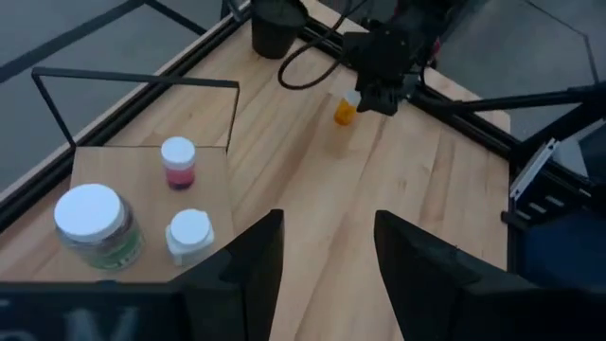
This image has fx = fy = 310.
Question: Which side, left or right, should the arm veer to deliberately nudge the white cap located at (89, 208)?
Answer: left

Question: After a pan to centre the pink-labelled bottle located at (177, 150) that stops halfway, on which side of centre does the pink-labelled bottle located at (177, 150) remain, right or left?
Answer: left

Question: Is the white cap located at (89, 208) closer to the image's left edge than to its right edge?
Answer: yes

